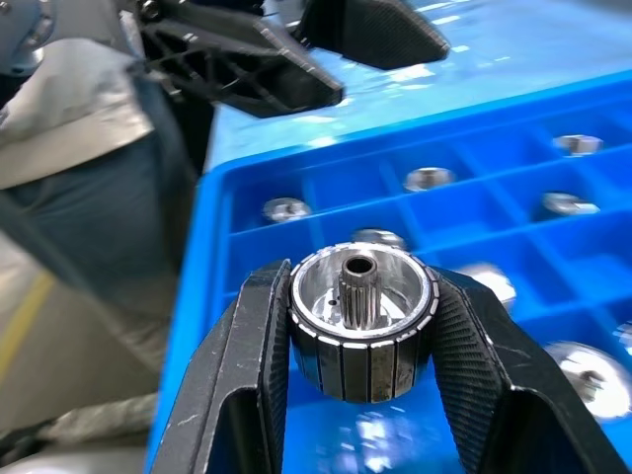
How wide do my fingers need to spread to hold the metal roller?
1. 2in 2. 1in
Answer:
2
The metal roller — depth?
1. 3in 2. 2in
Answer:
1
